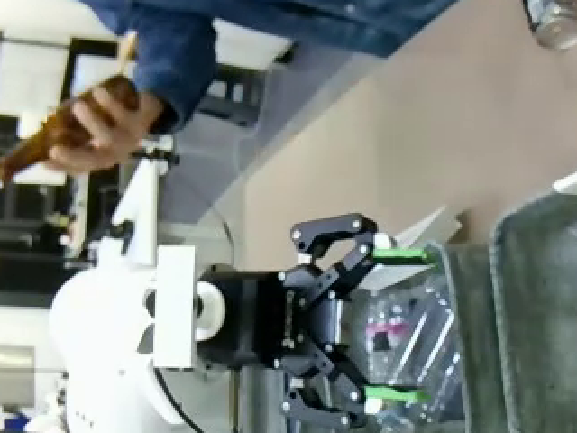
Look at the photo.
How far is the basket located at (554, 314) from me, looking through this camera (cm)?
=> Roughly 57.2 cm.
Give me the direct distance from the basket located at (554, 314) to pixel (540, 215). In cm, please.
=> Roughly 9.6 cm.
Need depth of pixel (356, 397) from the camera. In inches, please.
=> Roughly 17.3 in.
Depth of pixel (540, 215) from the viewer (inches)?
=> Roughly 22.0 in.
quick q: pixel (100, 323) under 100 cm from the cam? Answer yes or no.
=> Yes.
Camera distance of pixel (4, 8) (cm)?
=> Roughly 500.3 cm.
